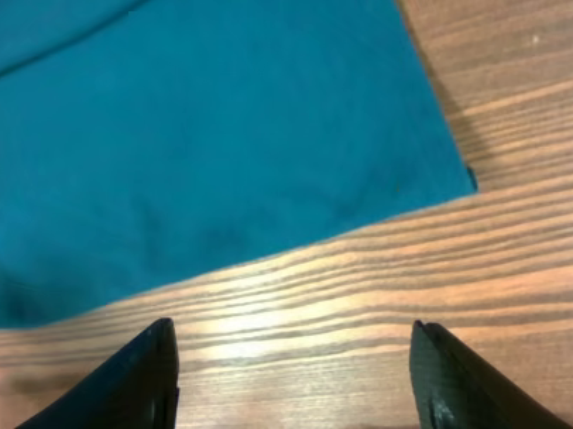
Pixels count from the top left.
the blue fabric near 147,106 lateral position vs fingertips = Left by 0.113 m
the blue fabric near 147,106 forward distance from tips along the tool axis = 0.243 m
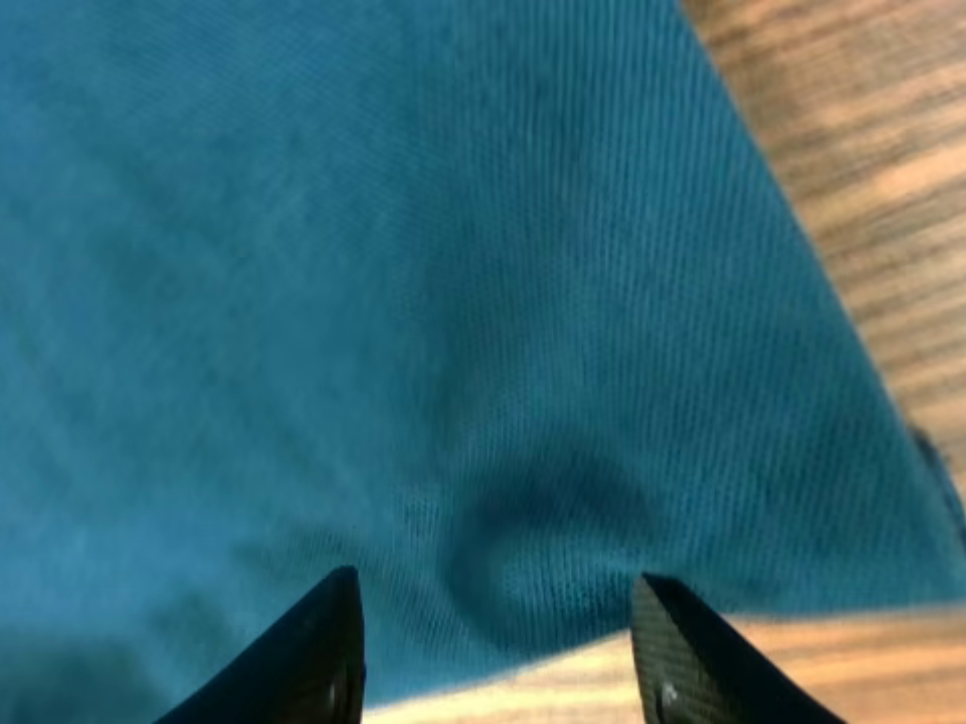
the blue fabric near 351,288 lateral position vs fingertips = Left by 0.023 m
the blue fabric near 351,288 forward distance from tips along the tool axis = 0.017 m
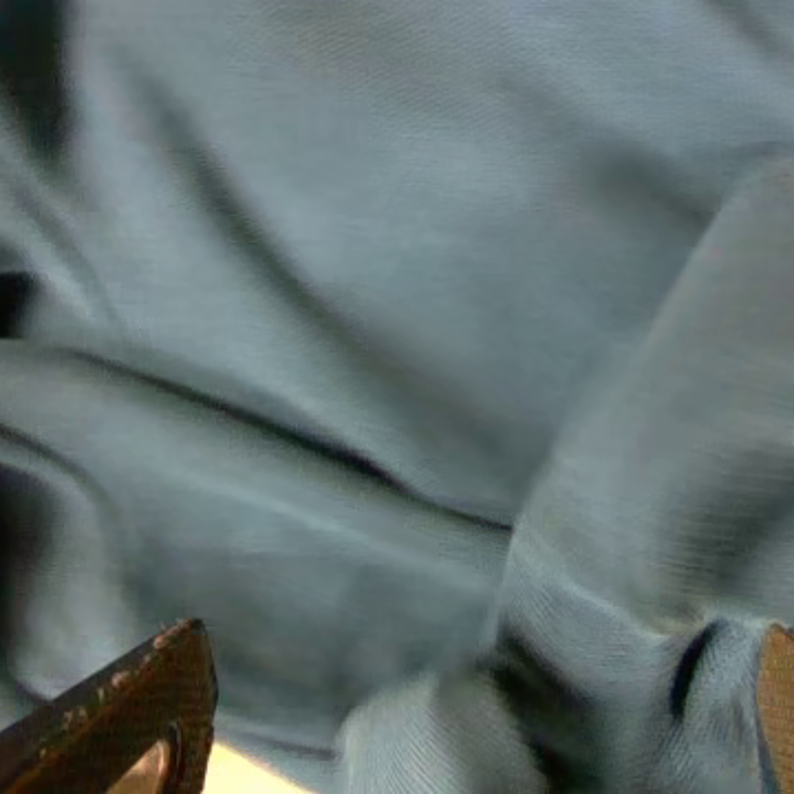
the fabric near 497,342 forward distance from tips along the tool axis = 0.077 m
